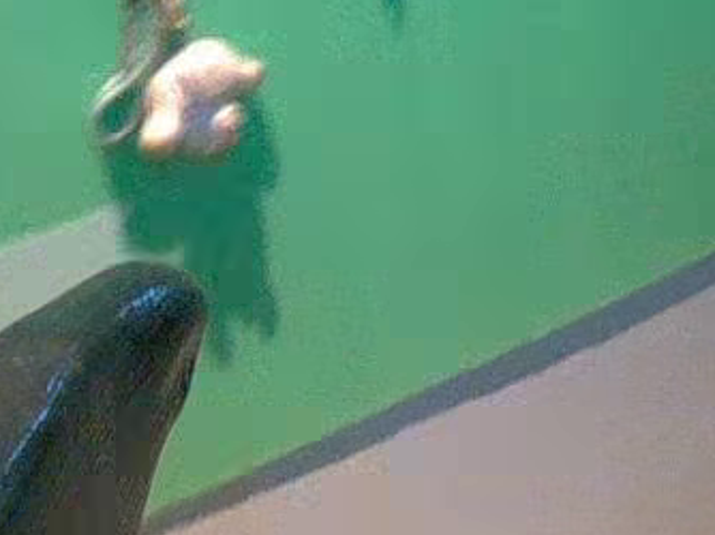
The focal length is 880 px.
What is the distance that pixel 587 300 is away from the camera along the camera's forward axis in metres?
0.45

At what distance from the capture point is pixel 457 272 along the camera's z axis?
39.5cm

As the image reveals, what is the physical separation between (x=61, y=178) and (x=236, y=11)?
0.08 meters

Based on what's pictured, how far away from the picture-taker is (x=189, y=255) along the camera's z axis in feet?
1.07

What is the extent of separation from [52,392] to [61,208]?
0.24 m

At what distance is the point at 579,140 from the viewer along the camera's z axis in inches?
15.78

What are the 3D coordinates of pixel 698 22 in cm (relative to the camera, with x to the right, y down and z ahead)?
(16.5, -11.9, 41.0)

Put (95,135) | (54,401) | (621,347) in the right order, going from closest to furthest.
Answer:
(54,401) → (95,135) → (621,347)

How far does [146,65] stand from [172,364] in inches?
8.45

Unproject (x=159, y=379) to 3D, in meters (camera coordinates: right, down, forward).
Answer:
(-0.020, 0.012, 0.091)

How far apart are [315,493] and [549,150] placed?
0.19 m

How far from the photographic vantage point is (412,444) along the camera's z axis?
0.43 m

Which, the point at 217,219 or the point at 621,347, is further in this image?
the point at 621,347

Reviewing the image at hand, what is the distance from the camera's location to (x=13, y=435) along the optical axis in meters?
0.07

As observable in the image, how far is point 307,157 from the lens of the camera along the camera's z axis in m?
0.33

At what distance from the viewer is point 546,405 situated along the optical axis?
465 millimetres

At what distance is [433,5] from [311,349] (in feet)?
0.49

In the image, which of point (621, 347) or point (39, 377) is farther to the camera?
point (621, 347)

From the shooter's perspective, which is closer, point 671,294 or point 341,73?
point 341,73

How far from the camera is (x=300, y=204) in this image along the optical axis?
338 mm

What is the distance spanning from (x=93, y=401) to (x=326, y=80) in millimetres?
262

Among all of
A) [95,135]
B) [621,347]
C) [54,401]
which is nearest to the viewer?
[54,401]

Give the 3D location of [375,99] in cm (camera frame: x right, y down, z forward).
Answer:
(0.7, -6.6, 33.9)
